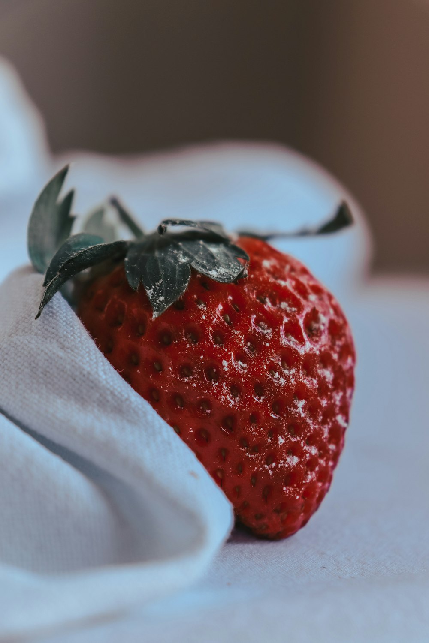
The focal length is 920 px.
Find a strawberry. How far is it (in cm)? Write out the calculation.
Position in the image: (224, 355)
Endpoints: (60, 185), (330, 483)
Apparent size = √((330 − 60)² + (483 − 185)²) = 402 px
Actual size ≈ 4.9 cm
Depth = focal length × actual size ÷ apparent size = 920 × 4.9 ÷ 402 = 11.2 cm
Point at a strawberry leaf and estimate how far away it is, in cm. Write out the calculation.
Position in the image: (49, 222)
Endpoints: (37, 271), (67, 165)
Apparent size = √((67 − 37)² + (271 − 165)²) = 110 px
Actual size ≈ 1.4 cm
Depth = focal length × actual size ÷ apparent size = 920 × 1.4 ÷ 110 = 11.7 cm
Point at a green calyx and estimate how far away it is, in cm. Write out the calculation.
Position in the image: (143, 250)
Endpoints: (27, 240), (351, 222)
Apparent size = √((351 − 27)² + (240 − 222)²) = 324 px
Actual size ≈ 4.0 cm
Depth = focal length × actual size ÷ apparent size = 920 × 4.0 ÷ 324 = 11.4 cm
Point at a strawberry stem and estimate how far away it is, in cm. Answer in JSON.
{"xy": [127, 218], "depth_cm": 12.7}
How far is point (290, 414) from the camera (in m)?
0.112
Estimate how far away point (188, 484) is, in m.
0.099
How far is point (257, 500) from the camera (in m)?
0.112
